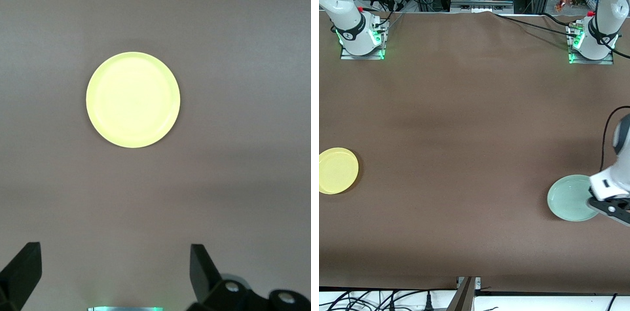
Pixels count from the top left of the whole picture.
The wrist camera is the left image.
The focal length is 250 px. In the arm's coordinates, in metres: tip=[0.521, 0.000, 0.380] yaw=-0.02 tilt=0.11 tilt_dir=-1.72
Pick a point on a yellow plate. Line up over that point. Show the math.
Yellow plate: at (133, 100)
Going straight down, the gripper lands at: (130, 145)
Error right in the image ≈ 0.006 m
Error up in the image ≈ 0.092 m
Image right, in the arm's axes = (cos(yaw), sin(yaw)) = (cos(-0.02), sin(-0.02)) = (1.000, -0.020)
Image up, in the arm's axes = (-sin(yaw), cos(yaw)) = (0.020, 1.000)
Move = error right × image right + error up × image up = 0.006 × (1.000, -0.020) + 0.092 × (0.020, 1.000) = (0.008, 0.092) m
Target = tip + move = (0.521, 0.000) + (0.008, 0.092) = (0.529, 0.092) m
Distance to move = √(0.008² + 0.092²) = 0.092 m
Lined up already (within 0.02 m)? 0.092 ≥ 0.02, so no
